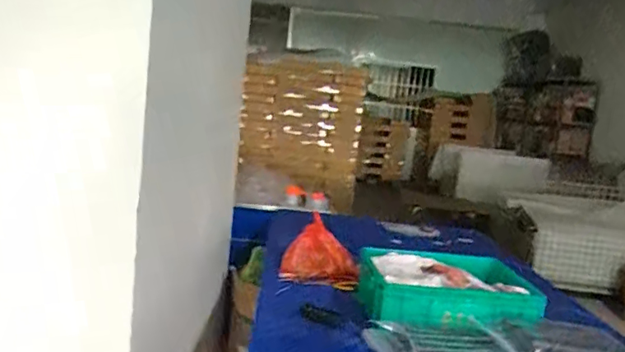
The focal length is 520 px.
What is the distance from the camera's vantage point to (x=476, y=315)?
117.4cm

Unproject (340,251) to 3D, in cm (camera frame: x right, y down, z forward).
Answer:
(8.3, 22.7, 157.0)

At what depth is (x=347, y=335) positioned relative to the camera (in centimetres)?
115.9

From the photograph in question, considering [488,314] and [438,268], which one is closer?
[488,314]

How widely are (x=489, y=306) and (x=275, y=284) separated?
0.556m

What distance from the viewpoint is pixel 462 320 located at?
3.852 feet

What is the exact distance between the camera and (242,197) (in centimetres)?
236.7

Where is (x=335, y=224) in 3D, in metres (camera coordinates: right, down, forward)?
(0.104, 0.225, 2.389)

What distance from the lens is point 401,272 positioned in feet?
4.556

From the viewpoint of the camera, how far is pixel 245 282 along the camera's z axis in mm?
1944

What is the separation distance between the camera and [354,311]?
129.7cm

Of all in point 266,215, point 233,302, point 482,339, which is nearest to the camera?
point 482,339

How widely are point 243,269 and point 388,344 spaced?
0.906m

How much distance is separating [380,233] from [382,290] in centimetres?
117.4

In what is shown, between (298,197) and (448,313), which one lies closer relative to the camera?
(448,313)

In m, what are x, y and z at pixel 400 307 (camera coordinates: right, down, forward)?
(0.199, 0.295, 1.170)

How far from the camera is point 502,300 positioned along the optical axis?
3.967ft

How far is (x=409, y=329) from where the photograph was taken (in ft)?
3.778

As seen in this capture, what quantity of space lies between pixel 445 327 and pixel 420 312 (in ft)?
0.204

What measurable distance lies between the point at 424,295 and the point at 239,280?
93.9cm

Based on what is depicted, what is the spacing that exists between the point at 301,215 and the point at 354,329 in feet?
3.726

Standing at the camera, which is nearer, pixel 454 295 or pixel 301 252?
pixel 454 295

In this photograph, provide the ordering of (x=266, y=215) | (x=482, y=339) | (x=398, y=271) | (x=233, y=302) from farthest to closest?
1. (x=266, y=215)
2. (x=233, y=302)
3. (x=398, y=271)
4. (x=482, y=339)
